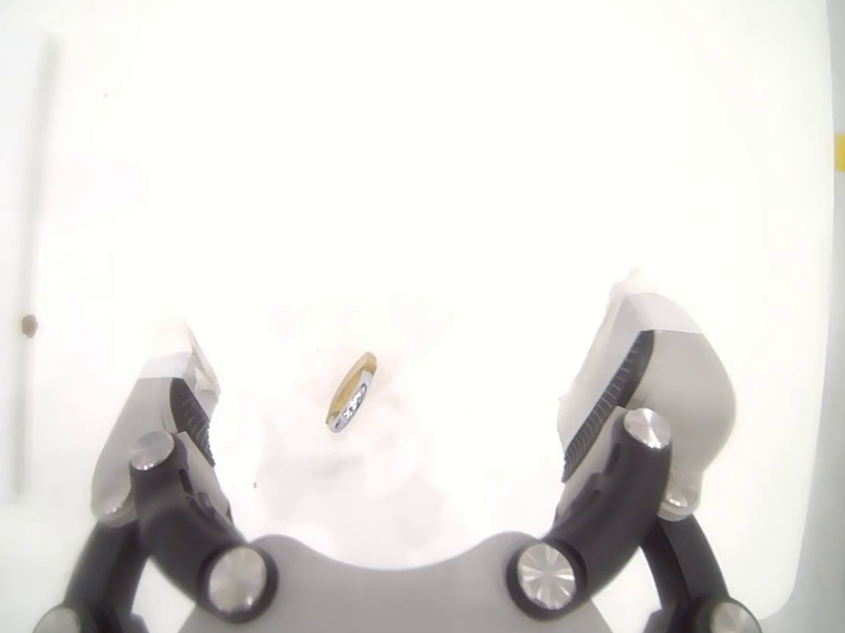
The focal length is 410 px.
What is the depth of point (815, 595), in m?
0.34
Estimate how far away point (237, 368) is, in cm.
26.8
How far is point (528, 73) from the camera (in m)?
0.28
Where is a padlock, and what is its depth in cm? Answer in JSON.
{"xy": [351, 400], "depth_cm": 26.8}
